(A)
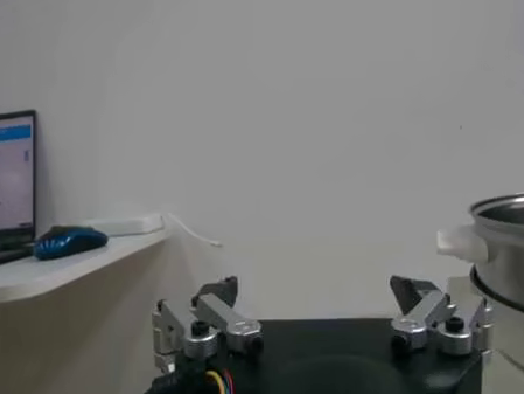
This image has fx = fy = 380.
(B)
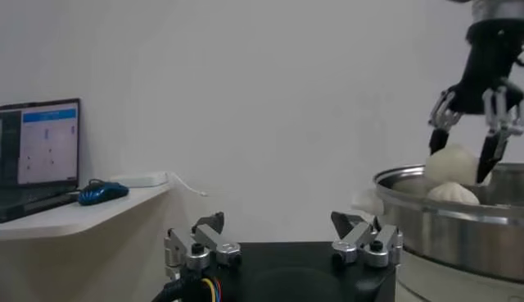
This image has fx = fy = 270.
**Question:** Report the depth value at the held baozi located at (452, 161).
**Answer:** 367 millimeters.

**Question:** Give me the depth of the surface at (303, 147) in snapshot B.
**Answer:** 693 millimeters.

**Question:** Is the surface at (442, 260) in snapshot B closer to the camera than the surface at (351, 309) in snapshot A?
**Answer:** Yes.

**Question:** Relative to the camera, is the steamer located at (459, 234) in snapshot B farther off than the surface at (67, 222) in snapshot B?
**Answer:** No.

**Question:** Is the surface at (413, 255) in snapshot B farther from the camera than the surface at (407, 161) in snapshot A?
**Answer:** No.

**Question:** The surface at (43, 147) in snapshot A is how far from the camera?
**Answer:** 790 millimeters.

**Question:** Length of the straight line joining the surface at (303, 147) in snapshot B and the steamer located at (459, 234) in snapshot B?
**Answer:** 441 millimeters.

